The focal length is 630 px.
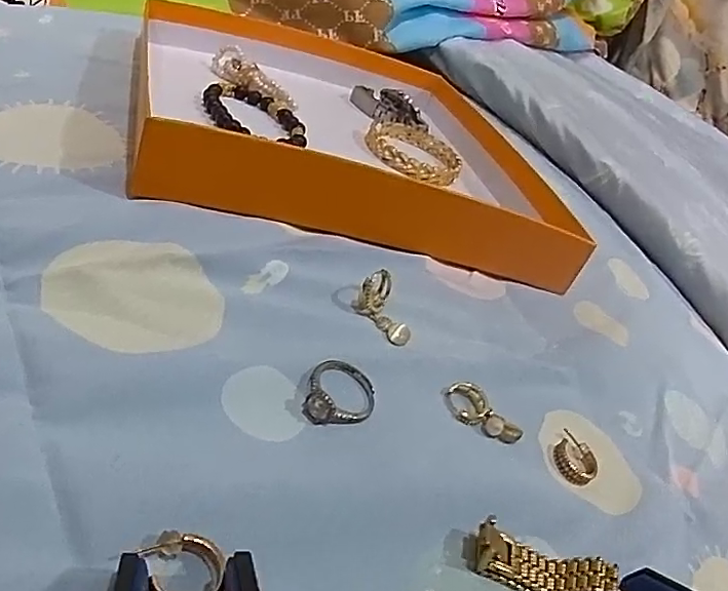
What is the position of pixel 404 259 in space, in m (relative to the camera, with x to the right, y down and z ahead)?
(0.017, -0.015, 0.258)

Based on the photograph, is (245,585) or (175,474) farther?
(175,474)

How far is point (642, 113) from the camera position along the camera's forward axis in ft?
2.588

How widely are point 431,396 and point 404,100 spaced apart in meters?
0.249

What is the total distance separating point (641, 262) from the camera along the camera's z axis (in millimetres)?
417

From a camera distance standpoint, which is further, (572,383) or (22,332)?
(572,383)

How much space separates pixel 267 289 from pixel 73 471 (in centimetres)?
9.5

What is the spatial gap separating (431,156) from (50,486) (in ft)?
1.006

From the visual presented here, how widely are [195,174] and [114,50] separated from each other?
17.0 centimetres

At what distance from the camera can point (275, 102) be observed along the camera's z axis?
0.332 metres

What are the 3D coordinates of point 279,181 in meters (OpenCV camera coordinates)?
(-0.029, -0.042, 0.227)

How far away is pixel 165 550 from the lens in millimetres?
121

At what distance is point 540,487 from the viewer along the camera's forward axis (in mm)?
191

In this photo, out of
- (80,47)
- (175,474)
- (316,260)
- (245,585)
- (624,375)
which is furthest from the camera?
(80,47)

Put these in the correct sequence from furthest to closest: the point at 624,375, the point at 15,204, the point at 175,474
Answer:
the point at 624,375 > the point at 15,204 > the point at 175,474

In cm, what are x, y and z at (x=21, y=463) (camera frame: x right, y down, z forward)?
(-7.5, 3.6, 12.1)

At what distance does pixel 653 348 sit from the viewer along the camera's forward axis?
0.316 metres

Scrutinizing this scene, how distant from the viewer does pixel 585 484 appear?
20.2cm

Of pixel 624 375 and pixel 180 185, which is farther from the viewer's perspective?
pixel 624 375

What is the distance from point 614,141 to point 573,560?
46.2cm

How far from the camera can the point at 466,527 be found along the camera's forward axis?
16.4cm

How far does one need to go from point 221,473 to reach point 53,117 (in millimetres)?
185

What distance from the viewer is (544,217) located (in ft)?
1.060
